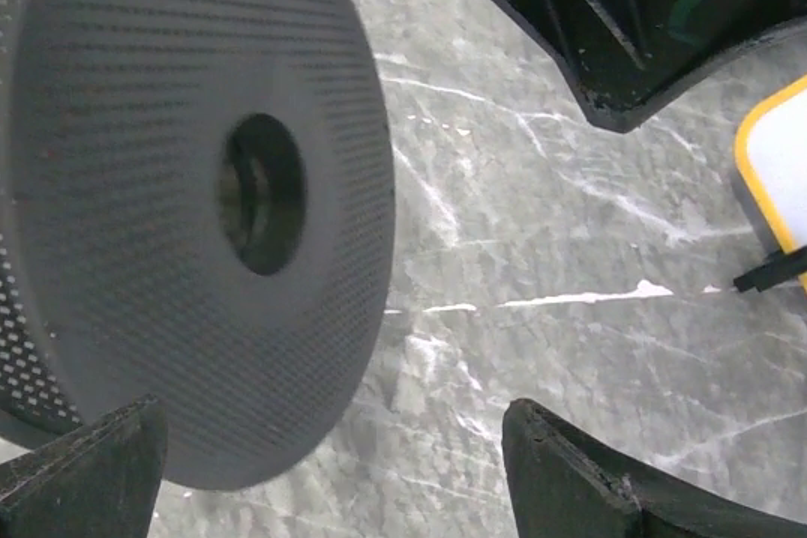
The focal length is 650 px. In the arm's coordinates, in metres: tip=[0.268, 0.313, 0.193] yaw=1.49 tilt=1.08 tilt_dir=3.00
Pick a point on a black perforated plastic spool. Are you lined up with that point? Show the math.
Black perforated plastic spool: pixel (159, 57)
Where the gripper would land if lowered straight down: (315, 438)
Offset right in the picture ≈ -0.050 m
Offset up in the picture ≈ 0.103 m
Picture right, in the arm's axes = (cos(yaw), sin(yaw)) = (cos(1.49), sin(1.49)) = (0.081, 0.997)
Picture up, in the arm's axes = (-sin(yaw), cos(yaw)) = (-0.997, 0.081)
Move = offset right × picture right + offset up × picture up = -0.050 × (0.081, 0.997) + 0.103 × (-0.997, 0.081) = (-0.107, -0.042) m
New position = tip + move = (0.268, 0.313) + (-0.107, -0.042) = (0.161, 0.271) m
Distance to move = √((-0.107)² + (-0.042)²) = 0.115 m
Lined up (within 0.02 m)? 0.115 ≥ 0.02, so no
